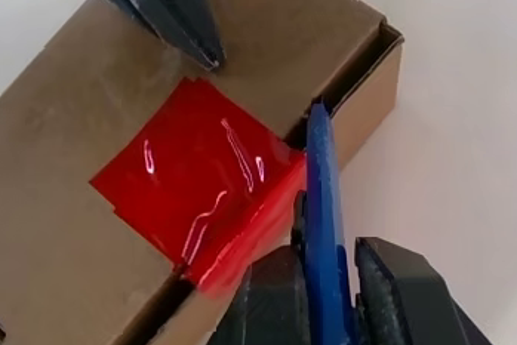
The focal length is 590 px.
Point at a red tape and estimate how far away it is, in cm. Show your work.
Location: (208, 184)
Endpoints: (154, 244), (262, 125)
Size in pixels = √((262 - 154)² + (244 - 125)²) = 161 px
True size ≈ 4.3 cm
Distance from the camera = focal length · true size / size in pixels = 590 · 4.3 / 161 = 15.8 cm
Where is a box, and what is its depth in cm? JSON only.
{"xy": [89, 308], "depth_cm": 15.6}
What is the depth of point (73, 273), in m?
0.160
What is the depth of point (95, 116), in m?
0.172
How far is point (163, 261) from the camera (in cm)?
15.5
